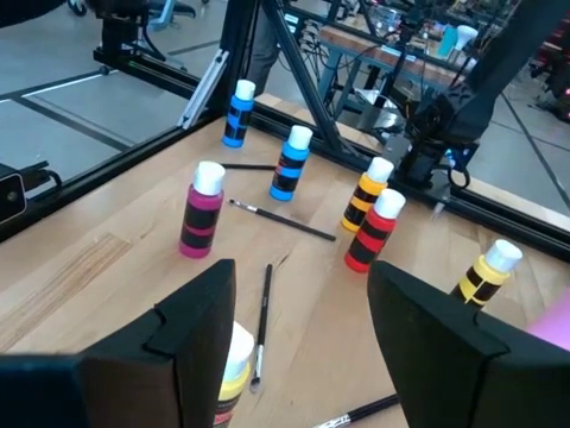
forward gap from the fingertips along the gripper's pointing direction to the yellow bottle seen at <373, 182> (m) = 0.356
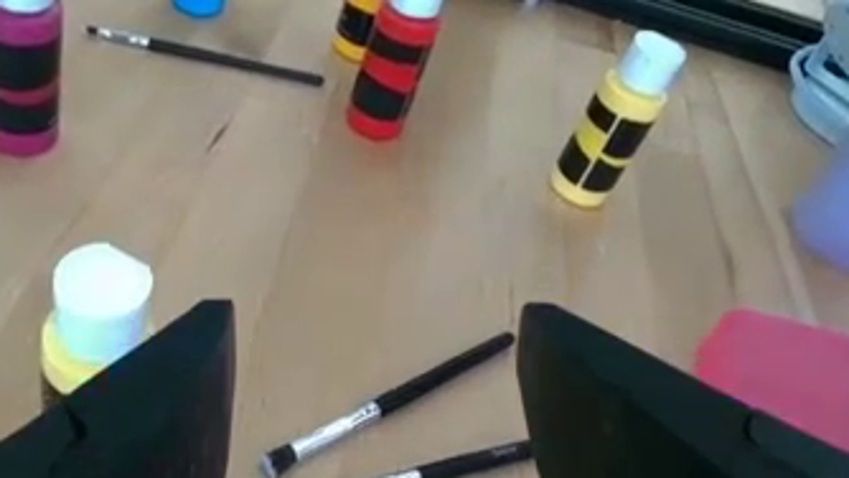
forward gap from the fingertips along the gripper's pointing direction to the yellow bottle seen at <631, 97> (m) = 0.312
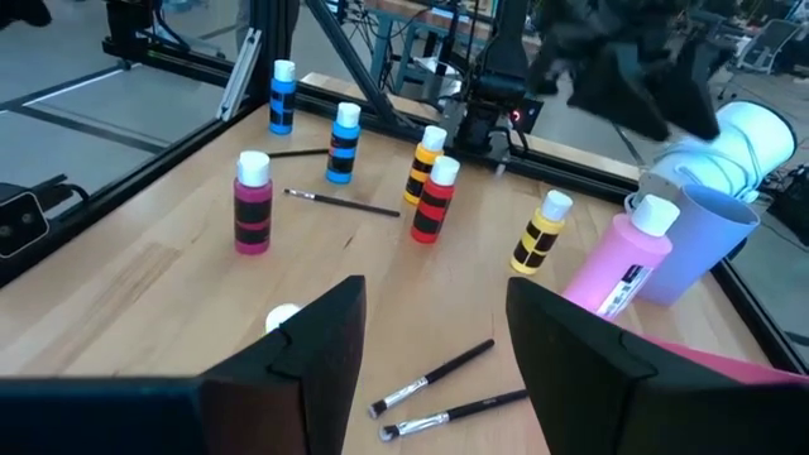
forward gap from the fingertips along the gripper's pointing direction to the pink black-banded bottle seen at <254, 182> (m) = 0.252
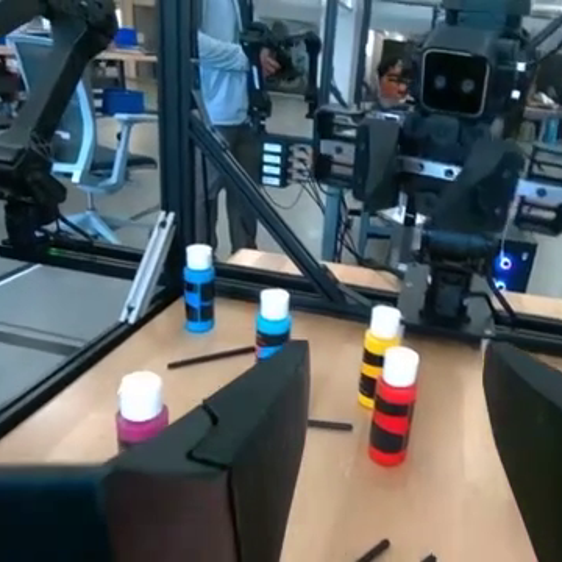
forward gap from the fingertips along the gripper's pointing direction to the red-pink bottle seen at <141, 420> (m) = 0.181
